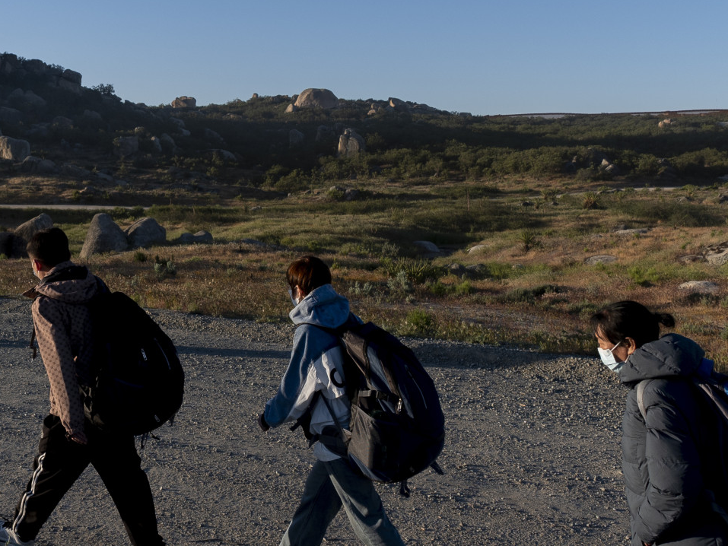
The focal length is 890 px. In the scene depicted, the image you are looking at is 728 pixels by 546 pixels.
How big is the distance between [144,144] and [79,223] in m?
35.0

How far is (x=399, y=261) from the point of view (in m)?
29.0

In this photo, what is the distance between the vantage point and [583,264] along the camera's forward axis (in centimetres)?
3183

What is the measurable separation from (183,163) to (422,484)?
69532 millimetres

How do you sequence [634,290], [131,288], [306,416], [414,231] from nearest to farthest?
[306,416], [131,288], [634,290], [414,231]

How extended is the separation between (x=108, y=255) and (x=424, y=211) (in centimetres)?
2498

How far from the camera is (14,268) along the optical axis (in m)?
22.1

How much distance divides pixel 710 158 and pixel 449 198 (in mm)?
30844

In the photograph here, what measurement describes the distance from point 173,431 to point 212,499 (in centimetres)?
180

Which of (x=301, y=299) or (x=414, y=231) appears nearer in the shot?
(x=301, y=299)

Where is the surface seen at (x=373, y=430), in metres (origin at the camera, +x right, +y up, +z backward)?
(0.03, -0.76, -4.42)

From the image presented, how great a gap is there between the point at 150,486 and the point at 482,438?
3.38 meters

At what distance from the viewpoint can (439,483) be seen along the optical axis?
750cm

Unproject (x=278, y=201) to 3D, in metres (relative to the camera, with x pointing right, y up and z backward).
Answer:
(-6.04, 4.96, -60.60)

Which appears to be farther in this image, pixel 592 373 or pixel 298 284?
pixel 592 373

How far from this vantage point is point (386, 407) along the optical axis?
14.6 ft

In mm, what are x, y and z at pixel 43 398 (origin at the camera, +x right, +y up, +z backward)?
(-3650, -1417, -9881)

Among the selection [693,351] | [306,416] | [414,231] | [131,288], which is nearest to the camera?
[693,351]

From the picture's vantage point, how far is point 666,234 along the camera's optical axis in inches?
1446

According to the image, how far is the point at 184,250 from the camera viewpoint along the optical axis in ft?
90.2

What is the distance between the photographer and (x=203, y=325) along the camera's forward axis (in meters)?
14.5

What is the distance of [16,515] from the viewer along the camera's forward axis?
562 centimetres

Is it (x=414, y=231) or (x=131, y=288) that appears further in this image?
(x=414, y=231)
